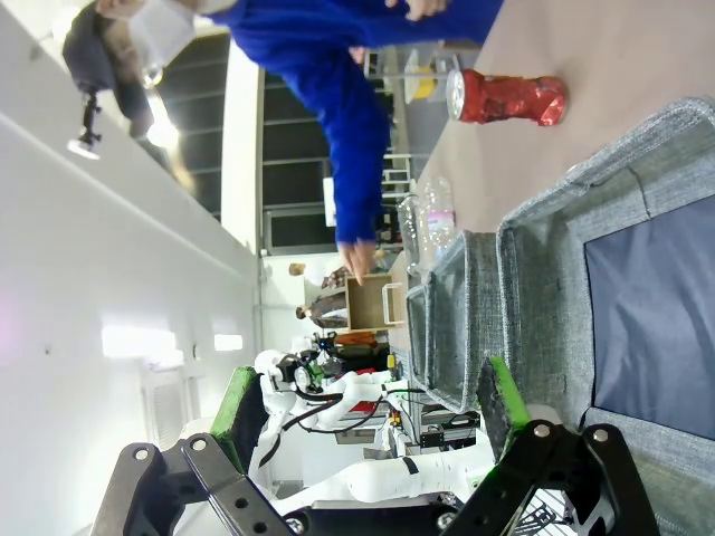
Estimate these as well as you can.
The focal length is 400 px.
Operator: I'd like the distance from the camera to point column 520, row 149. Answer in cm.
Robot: Approx. 49.1 centimetres
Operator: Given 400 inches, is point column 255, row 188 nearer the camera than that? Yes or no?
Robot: Yes
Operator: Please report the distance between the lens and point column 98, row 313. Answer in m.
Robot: Approx. 2.196 metres
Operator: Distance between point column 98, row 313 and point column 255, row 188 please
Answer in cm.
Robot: Approx. 353.5 centimetres
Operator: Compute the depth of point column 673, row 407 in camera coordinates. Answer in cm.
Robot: Approx. 22.8 centimetres
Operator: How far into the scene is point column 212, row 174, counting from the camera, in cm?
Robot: Approx. 522.1 centimetres
